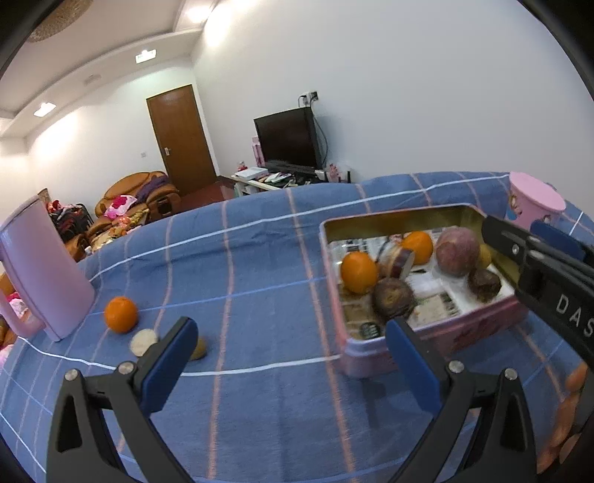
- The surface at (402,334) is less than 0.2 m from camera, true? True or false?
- true
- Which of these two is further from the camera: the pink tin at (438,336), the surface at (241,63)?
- the surface at (241,63)
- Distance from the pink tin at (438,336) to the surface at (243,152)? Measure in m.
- 2.977 m
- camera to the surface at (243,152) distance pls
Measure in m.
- 2.672 m
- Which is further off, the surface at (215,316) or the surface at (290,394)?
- the surface at (215,316)
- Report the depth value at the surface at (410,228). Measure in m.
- 0.242 m
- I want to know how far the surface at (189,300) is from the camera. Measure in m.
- 0.241 m
